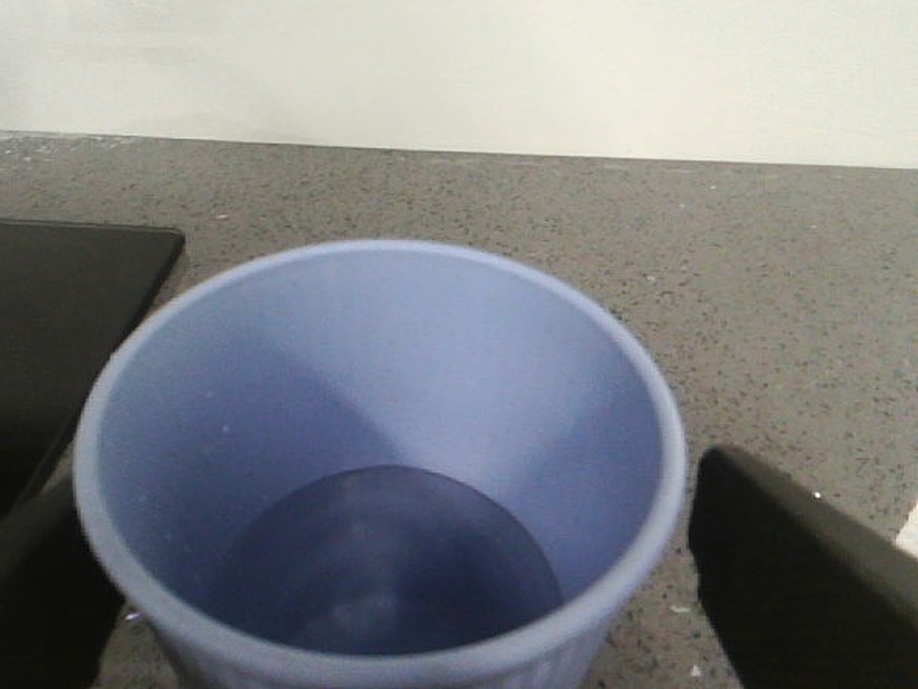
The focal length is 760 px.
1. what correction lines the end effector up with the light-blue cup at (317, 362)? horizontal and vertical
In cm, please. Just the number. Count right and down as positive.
-2.0, -1.0
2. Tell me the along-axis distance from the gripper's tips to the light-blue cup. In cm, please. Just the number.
3.1
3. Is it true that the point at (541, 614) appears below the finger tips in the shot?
yes
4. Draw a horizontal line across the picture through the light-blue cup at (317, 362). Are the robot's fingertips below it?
yes
